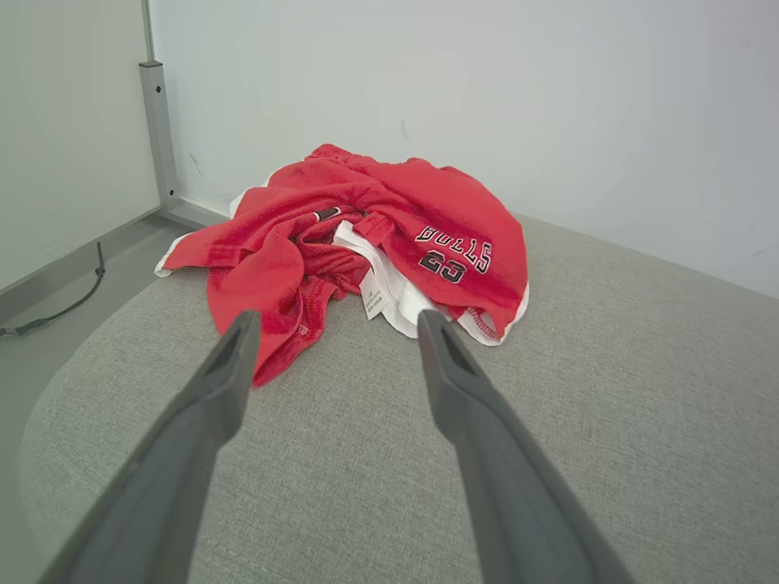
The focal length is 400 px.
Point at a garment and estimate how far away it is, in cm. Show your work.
Pixel: (419, 209)
Opposite edges: (208, 280), (518, 225)
Size in the image = sqrt((518 - 208)^2 + (280 - 225)^2) = 315 px
Physical size: about 23.9 cm
Distance from the camera = focal length * physical size / size in the image = 400 * 23.9 / 315 = 30.3 cm
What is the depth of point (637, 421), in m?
0.246
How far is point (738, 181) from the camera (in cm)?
51.4
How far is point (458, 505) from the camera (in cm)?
21.0
